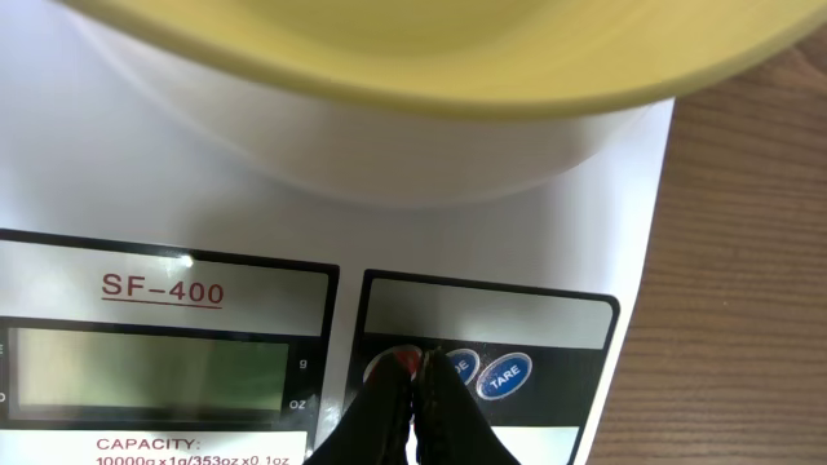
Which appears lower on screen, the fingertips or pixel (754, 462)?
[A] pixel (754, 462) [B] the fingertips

A

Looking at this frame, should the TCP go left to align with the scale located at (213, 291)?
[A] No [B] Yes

B

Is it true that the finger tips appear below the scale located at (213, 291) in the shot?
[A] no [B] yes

B

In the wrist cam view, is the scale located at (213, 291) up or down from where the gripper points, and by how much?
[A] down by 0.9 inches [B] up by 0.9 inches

B

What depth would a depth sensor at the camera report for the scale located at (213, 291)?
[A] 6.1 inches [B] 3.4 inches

B

